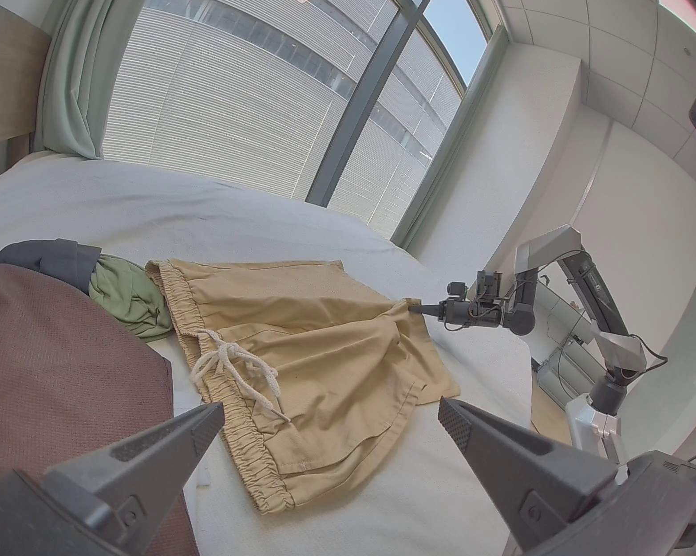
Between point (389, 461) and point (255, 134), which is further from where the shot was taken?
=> Point (255, 134) is further.
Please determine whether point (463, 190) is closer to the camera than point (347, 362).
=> No.
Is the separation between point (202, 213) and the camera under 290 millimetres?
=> No.
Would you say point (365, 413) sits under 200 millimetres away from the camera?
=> No.
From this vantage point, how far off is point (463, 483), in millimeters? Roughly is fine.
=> Roughly 213 millimetres.
